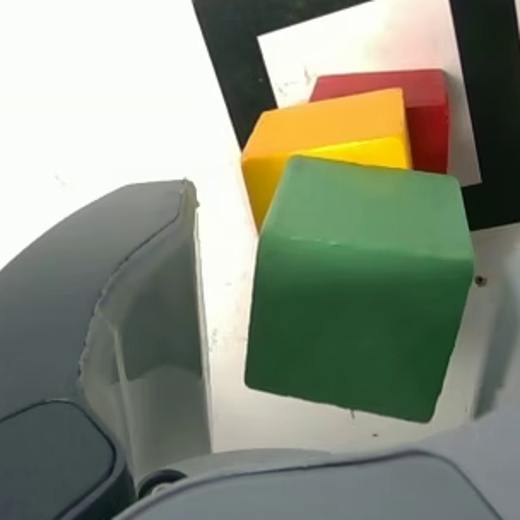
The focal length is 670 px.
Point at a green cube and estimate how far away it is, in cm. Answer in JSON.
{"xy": [358, 293], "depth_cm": 12.6}
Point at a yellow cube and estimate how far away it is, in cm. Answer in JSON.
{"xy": [330, 127], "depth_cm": 16.9}
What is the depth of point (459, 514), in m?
0.06
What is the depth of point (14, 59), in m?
0.25
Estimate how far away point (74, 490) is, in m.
0.07
